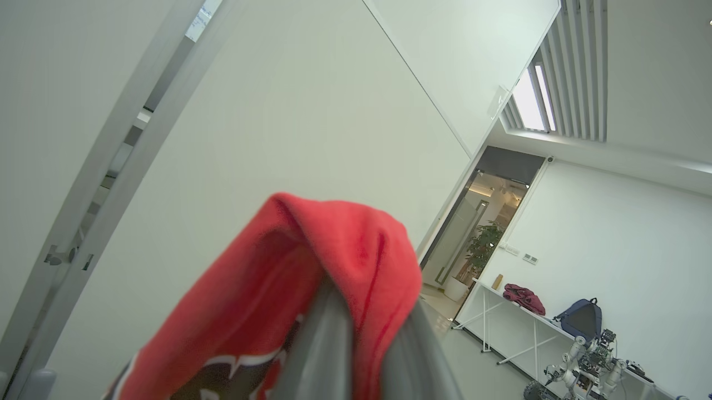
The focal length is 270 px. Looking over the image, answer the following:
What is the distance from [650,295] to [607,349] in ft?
2.86

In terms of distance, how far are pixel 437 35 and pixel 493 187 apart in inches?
151.18

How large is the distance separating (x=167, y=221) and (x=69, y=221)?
0.499 feet

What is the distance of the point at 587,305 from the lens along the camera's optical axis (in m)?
2.77

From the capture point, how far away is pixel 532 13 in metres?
1.07

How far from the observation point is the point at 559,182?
329.4 centimetres

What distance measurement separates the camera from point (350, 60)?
2.187 feet

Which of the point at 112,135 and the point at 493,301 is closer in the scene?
the point at 112,135

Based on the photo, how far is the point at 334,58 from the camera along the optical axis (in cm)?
63.9

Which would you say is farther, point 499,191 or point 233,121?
point 499,191

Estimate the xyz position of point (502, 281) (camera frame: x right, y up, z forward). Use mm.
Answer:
(1856, -1054, 3417)

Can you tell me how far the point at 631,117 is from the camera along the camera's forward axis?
7.205 feet

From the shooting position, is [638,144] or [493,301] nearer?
[638,144]

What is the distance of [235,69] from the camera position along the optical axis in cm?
52.6

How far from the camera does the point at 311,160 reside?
0.71 meters

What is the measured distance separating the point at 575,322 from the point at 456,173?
2.87m

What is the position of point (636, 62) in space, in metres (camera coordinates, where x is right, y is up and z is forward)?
(1.914, 0.931, 1.754)

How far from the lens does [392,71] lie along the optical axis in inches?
29.81

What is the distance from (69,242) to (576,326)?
3857mm

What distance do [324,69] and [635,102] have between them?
107.10 inches

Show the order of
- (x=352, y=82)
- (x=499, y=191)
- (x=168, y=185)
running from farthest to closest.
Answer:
1. (x=499, y=191)
2. (x=352, y=82)
3. (x=168, y=185)

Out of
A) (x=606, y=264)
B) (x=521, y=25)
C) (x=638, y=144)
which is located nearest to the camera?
(x=521, y=25)

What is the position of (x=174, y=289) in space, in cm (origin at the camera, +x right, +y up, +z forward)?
(-41.3, -20.9, 61.4)
